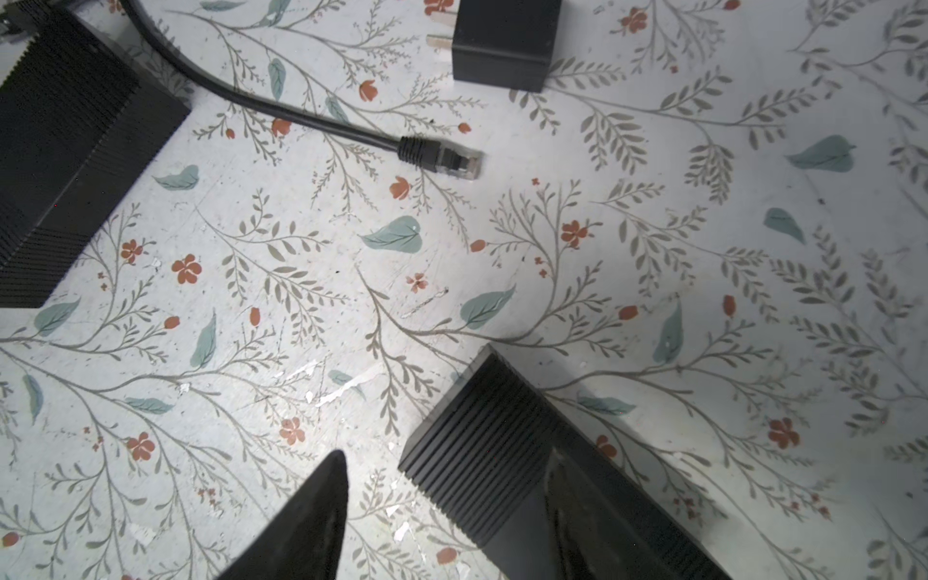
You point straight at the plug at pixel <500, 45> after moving 28 mm right and 112 mm up.
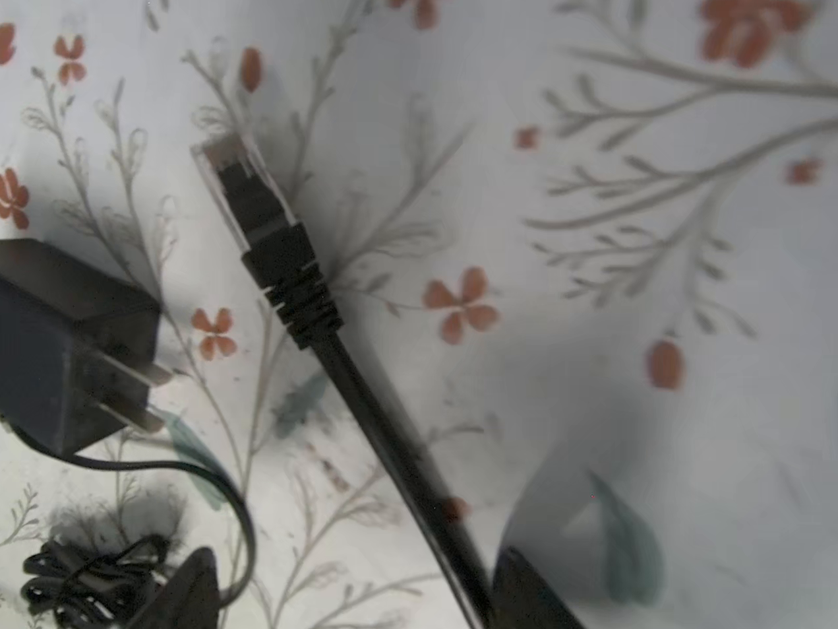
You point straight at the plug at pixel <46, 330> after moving 69 mm left and 40 mm up.
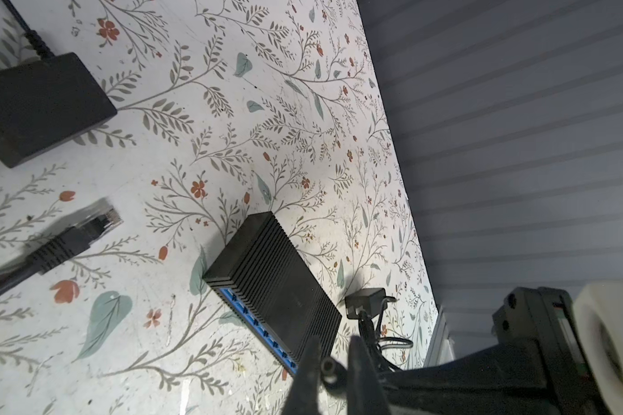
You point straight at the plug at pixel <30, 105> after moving 139 mm left and 54 mm up.
